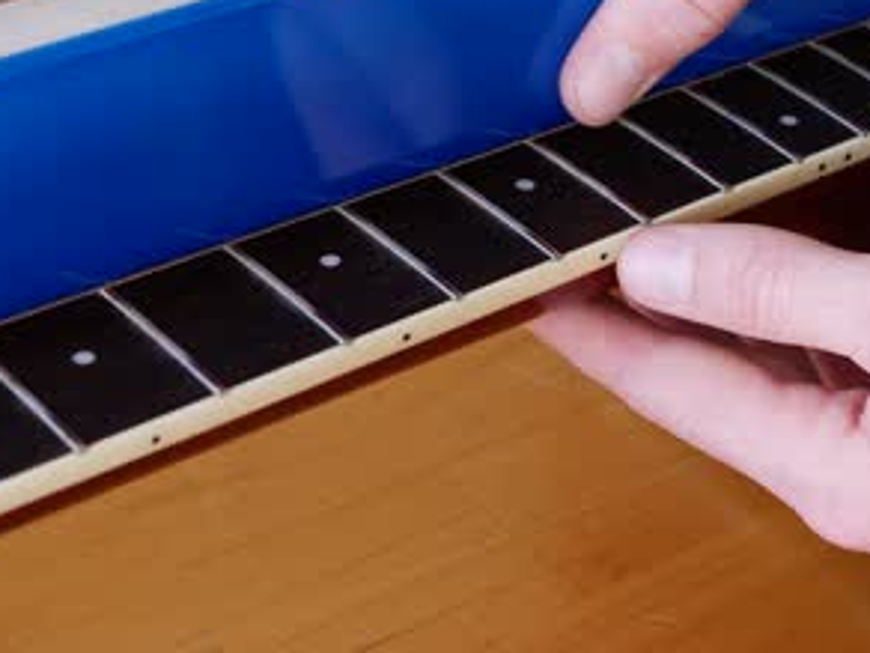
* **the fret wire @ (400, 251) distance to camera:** 53.3 cm
